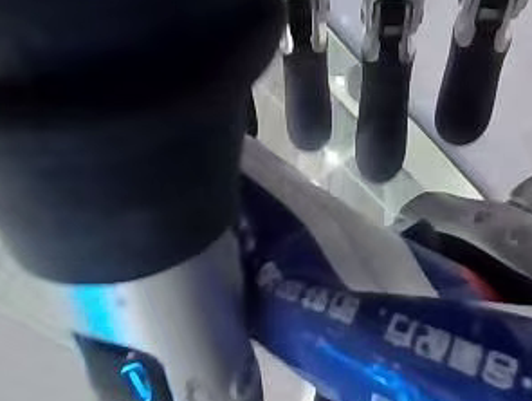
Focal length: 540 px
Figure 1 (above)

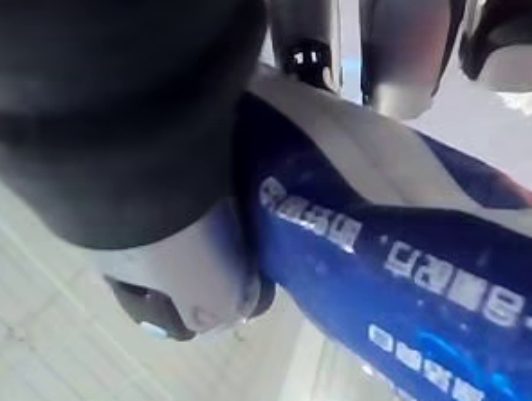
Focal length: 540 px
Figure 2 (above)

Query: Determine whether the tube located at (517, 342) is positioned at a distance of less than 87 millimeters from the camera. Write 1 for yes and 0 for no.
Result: 1
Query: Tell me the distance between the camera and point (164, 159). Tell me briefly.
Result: 73 millimeters.
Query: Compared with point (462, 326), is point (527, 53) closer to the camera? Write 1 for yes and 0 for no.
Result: 0
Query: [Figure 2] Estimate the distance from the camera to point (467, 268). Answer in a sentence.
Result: Point (467, 268) sits about 69 millimeters away.
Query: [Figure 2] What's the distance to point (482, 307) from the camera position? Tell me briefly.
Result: Estimated at 65 millimeters.
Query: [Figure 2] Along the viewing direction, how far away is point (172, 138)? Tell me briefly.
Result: Estimated at 71 millimeters.
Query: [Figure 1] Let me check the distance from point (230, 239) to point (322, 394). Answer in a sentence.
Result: I get 35 millimeters.
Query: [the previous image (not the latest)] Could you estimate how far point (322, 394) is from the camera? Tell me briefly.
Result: About 95 millimeters from the camera.
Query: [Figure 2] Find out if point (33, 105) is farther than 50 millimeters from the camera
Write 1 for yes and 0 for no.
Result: 1
